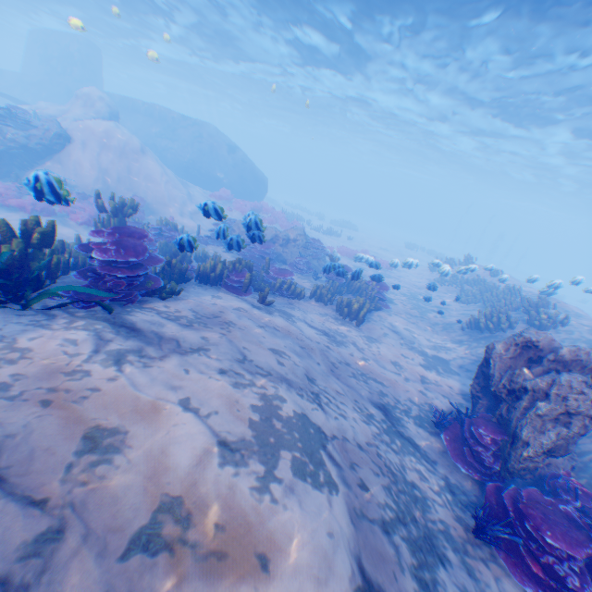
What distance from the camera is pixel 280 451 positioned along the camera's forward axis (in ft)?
10.0

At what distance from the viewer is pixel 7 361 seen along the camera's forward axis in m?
3.11

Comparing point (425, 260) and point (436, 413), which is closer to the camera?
point (436, 413)

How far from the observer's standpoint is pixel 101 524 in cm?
195

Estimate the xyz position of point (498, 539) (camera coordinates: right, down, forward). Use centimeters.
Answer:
(277, 334, 405)

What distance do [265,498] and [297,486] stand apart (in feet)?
1.22

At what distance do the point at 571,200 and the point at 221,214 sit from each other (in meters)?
60.0

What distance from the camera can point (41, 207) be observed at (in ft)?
39.9

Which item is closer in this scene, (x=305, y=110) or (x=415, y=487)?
(x=415, y=487)

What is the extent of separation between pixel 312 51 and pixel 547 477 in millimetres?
26751

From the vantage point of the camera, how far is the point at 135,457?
2.41 metres

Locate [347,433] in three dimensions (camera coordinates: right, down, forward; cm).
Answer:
(74, 197, 425)

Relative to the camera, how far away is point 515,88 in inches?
715

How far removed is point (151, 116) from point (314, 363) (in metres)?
31.1

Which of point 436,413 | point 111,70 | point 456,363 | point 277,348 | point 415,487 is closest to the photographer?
point 415,487

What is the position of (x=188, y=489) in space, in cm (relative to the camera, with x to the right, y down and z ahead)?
(-84, 152, 232)

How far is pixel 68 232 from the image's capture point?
11.2 meters

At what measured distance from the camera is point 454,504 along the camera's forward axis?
4594mm

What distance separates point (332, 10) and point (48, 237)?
1895cm

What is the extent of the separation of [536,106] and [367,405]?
25.0 meters

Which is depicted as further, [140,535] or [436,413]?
[436,413]

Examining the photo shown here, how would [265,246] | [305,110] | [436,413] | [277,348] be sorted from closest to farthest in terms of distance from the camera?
[277,348]
[436,413]
[265,246]
[305,110]

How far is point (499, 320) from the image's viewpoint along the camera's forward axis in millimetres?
10891
